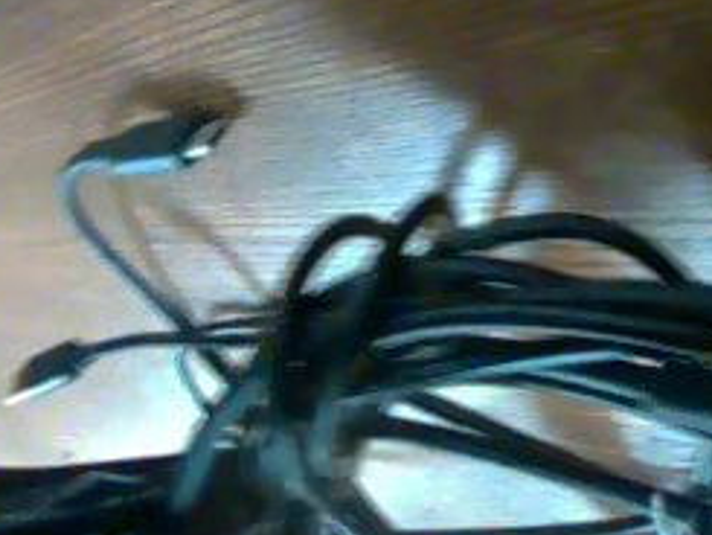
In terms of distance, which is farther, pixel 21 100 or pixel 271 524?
pixel 21 100

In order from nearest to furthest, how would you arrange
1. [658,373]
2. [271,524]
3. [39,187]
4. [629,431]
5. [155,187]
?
[271,524]
[658,373]
[629,431]
[155,187]
[39,187]

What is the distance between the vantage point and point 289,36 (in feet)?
0.531

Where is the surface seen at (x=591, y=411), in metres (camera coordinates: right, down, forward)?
(0.040, 0.024, 0.158)

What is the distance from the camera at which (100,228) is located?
278 mm

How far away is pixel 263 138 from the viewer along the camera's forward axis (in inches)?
7.34

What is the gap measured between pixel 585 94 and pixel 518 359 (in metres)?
0.036

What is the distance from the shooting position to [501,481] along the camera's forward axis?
196 mm

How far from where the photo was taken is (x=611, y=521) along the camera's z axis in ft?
0.558

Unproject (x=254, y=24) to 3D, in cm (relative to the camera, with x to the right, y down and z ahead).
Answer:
(-1.7, -4.2, 16.7)

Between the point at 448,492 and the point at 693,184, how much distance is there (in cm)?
11.9

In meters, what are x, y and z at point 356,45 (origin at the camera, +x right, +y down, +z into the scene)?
(0.000, -0.035, 0.150)

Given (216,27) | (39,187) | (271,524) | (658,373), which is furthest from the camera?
(39,187)

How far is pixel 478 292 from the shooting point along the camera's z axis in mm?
119

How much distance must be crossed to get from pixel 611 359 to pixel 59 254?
0.238 meters

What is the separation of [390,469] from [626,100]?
0.453ft

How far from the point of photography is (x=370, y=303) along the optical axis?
12.2 cm

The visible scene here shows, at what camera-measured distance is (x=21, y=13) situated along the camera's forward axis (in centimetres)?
23.4

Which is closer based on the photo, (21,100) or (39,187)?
(21,100)

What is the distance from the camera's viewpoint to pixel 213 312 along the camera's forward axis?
255 mm

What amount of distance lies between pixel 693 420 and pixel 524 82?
0.051 meters

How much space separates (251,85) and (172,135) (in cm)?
3.4

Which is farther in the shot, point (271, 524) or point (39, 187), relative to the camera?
point (39, 187)
